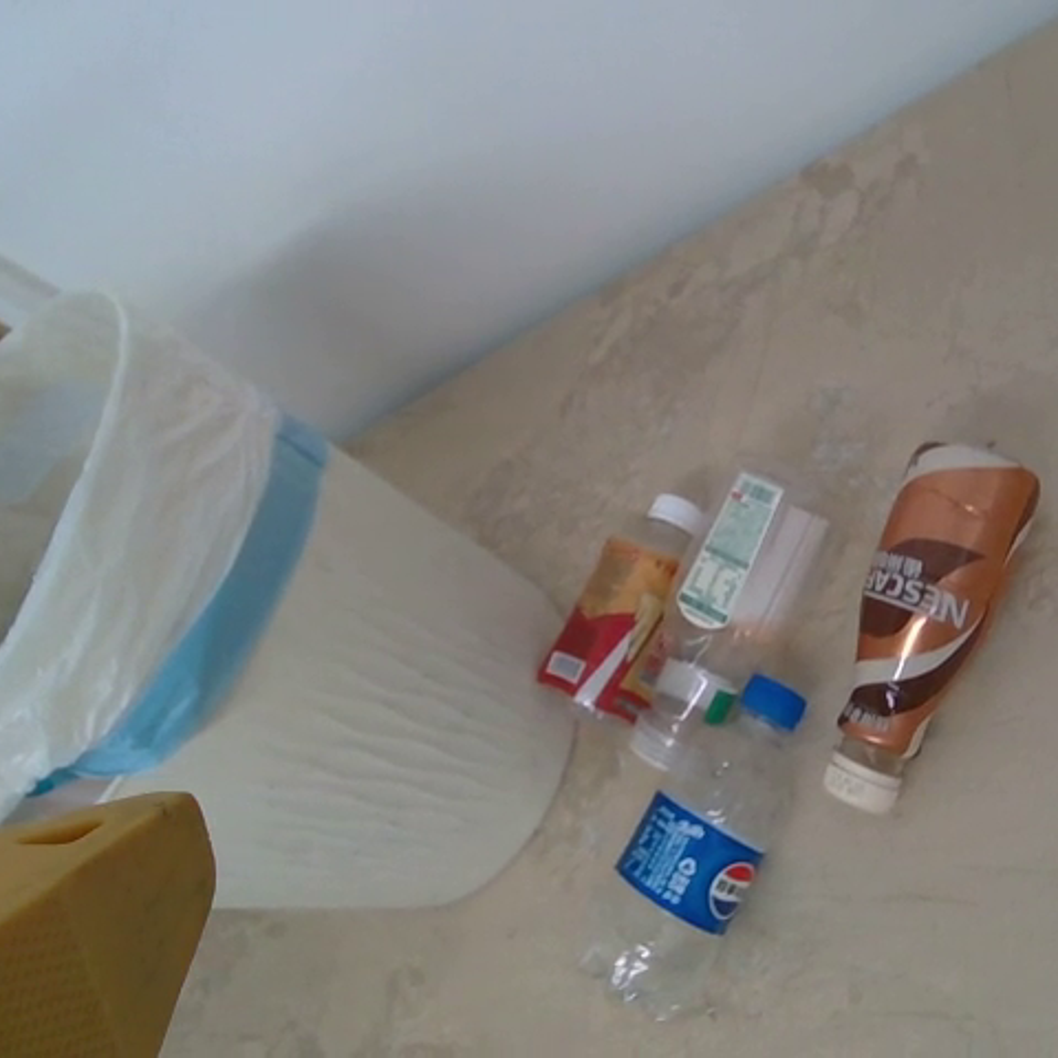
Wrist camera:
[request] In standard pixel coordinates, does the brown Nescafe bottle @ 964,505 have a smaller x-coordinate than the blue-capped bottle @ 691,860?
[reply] no
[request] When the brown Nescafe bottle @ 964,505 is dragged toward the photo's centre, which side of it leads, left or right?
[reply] left
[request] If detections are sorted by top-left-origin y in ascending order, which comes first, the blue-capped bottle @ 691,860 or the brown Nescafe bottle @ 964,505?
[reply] the brown Nescafe bottle
